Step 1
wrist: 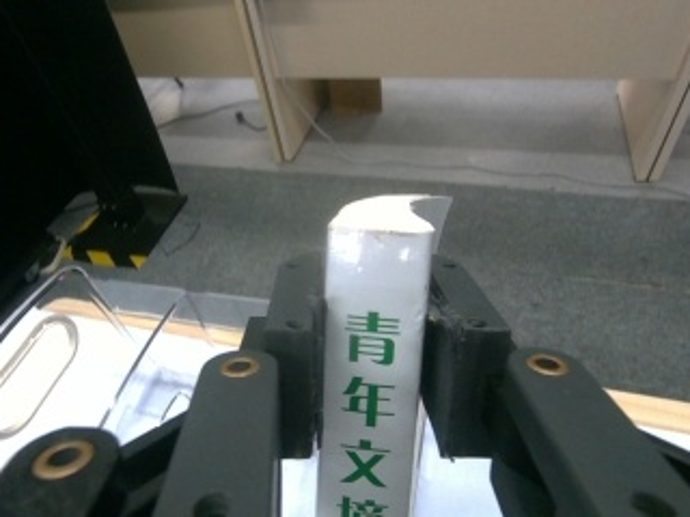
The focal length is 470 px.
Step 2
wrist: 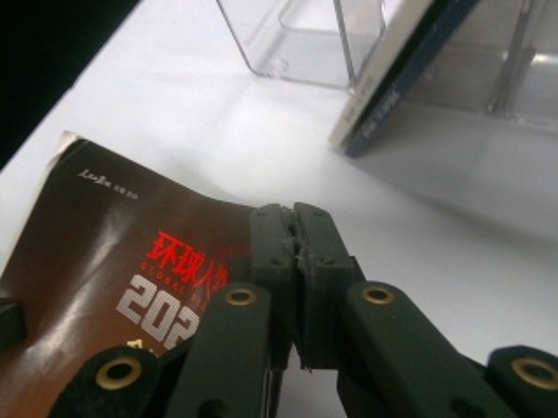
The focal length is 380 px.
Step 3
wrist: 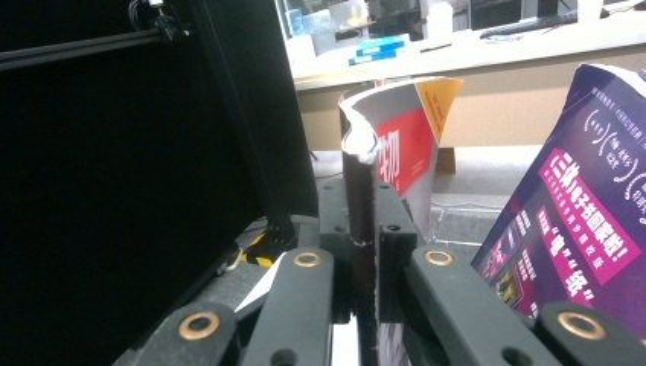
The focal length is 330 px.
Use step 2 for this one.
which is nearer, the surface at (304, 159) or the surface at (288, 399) the surface at (288, 399)
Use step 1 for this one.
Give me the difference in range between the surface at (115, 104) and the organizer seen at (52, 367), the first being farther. 0.97 metres
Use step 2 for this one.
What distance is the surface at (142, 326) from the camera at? 0.19 metres
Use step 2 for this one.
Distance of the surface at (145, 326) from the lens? 0.19 metres
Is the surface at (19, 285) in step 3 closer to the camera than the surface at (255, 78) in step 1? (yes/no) yes
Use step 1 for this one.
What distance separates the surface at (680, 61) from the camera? 1.20 metres
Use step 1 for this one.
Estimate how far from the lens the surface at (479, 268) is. 1.29 metres
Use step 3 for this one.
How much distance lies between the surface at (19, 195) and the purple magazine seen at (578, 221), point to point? 1.17 metres
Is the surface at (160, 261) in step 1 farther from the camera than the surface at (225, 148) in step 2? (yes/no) yes
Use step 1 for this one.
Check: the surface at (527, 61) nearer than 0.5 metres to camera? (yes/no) no
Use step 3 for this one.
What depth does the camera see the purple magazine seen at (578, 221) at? 0.18 metres
